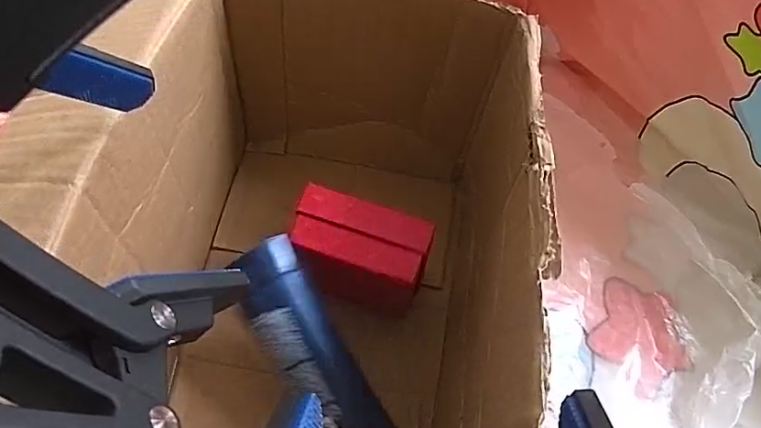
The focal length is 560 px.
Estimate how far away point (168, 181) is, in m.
0.247
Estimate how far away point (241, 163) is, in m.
0.360
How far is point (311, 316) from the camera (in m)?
0.250
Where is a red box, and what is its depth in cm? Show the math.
Pixel: (362, 252)
Edge pixels: (291, 229), (422, 271)
Span in the image = sqrt((422 - 291)^2 + (271 - 229)^2) = 138 px
Physical span: about 7.0 cm
Depth = focal length * physical span / span in the image = 560 * 7.0 / 138 = 28.4 cm
